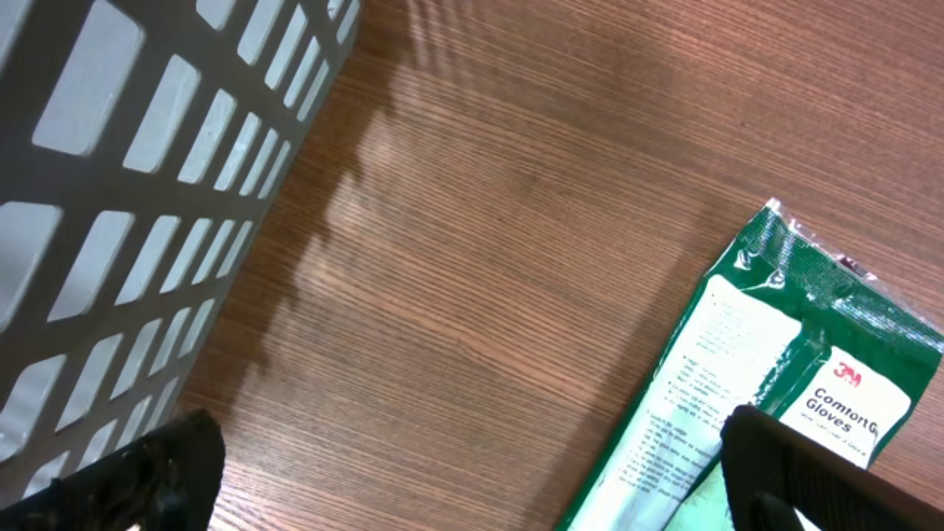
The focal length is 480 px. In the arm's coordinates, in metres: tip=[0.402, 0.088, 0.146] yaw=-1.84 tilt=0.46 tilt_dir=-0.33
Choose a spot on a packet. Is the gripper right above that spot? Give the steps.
Packet: at (798, 344)
Going straight down, the gripper lands at: (464, 332)
Offset right in the picture: about 0.172 m
Offset up in the picture: about -0.004 m
Picture right, in the arm's axes = (cos(yaw), sin(yaw)) = (cos(-1.84), sin(-1.84)) = (-0.266, -0.964)
Picture up, in the arm's axes = (-sin(yaw), cos(yaw)) = (0.964, -0.266)
Move = offset right * picture right + offset up * picture up = 0.172 * (-0.266, -0.964) + (-0.004) * (0.964, -0.266) = (-0.050, -0.165) m
Goal = tip + move = (0.402, 0.088) + (-0.050, -0.165) = (0.352, -0.077) m
Distance to move = sqrt((-0.050)^2 + (-0.165)^2) = 0.172 m
Lined up (within 0.02 m)? 0.172 >= 0.02, so no
